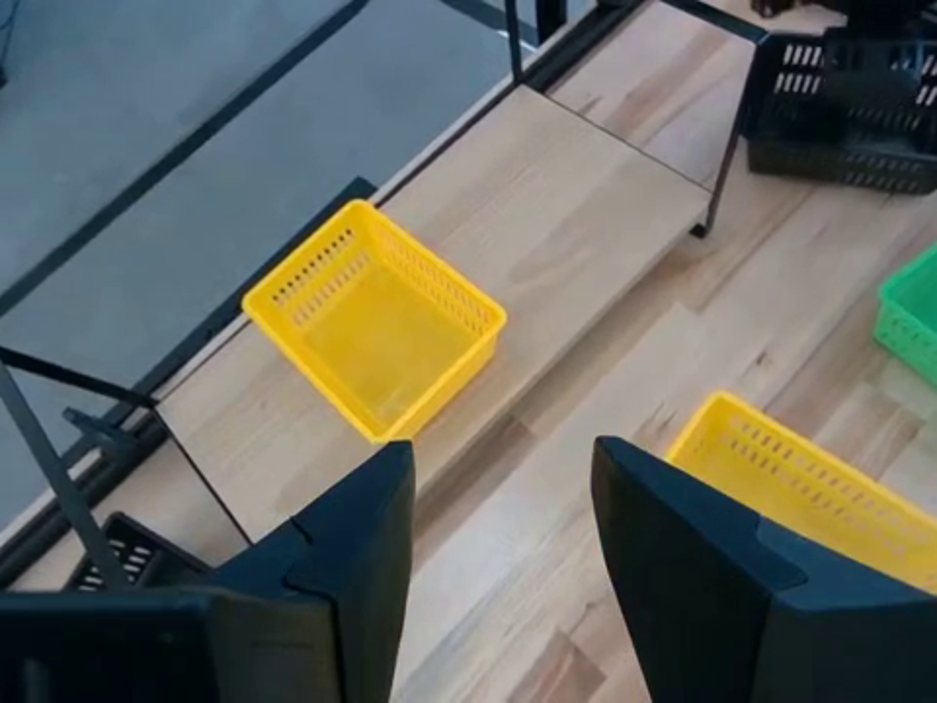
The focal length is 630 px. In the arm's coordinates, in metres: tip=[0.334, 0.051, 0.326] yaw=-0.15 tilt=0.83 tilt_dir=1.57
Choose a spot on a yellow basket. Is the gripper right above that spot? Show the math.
Yellow basket: at (373, 315)
Spot straight below the gripper: (548, 618)
Offset right in the picture ≈ -0.114 m
Offset up in the picture ≈ 0.211 m
Picture right, in the arm's axes = (cos(yaw), sin(yaw)) = (cos(-0.15), sin(-0.15)) = (0.989, -0.149)
Picture up, in the arm's axes = (-sin(yaw), cos(yaw)) = (0.149, 0.989)
Move = offset right · picture right + offset up · picture up = -0.114 · (0.989, -0.149) + 0.211 · (0.149, 0.989) = (-0.081, 0.226) m
Goal = tip + move = (0.334, 0.051) + (-0.081, 0.226) = (0.253, 0.277) m
Length of the move = √((-0.081)² + 0.226²) = 0.240 m
Lined up (within 0.02 m)? 0.240 ≥ 0.02, so no
